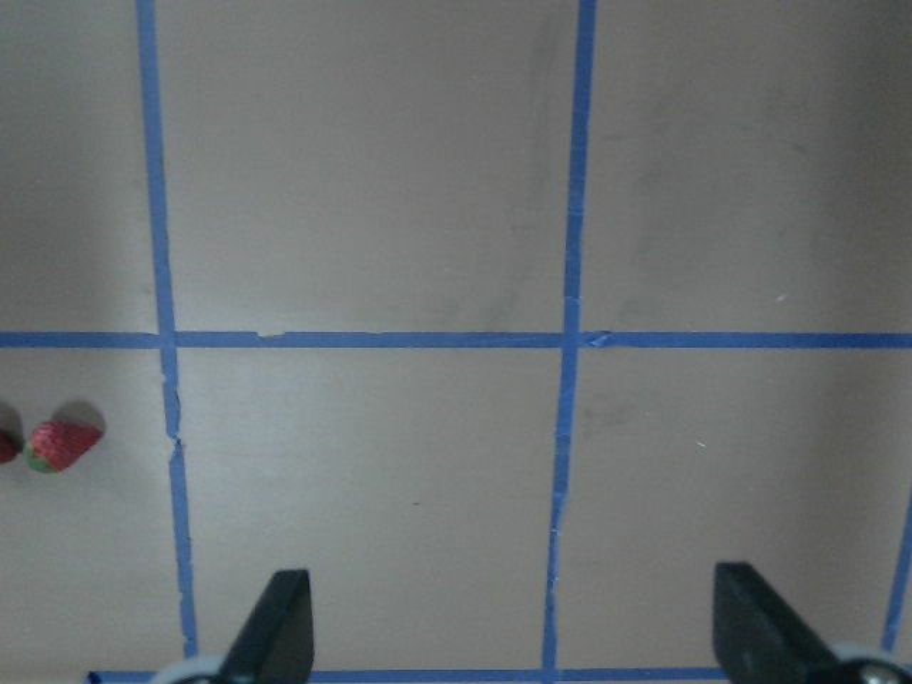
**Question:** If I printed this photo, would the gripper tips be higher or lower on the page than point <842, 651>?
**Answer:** higher

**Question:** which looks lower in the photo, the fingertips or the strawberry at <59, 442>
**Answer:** the fingertips

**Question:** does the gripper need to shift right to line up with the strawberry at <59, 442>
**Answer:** no

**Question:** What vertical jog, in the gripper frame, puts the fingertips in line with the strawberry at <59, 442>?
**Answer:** down 2.3cm

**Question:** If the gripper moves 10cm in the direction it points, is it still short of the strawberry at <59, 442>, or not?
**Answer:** yes

